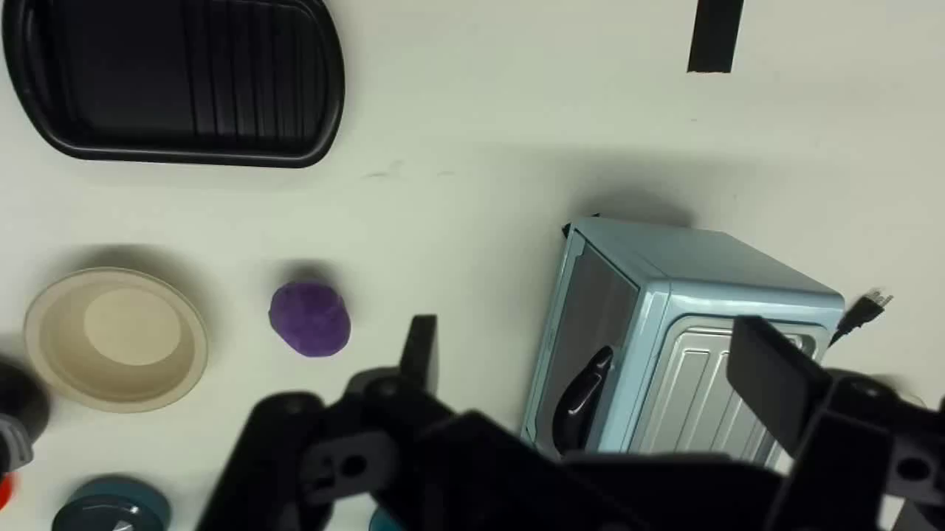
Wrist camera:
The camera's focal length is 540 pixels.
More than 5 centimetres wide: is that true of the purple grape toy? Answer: Yes
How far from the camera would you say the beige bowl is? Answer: 54.5 centimetres
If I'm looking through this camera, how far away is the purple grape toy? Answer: 51.6 centimetres
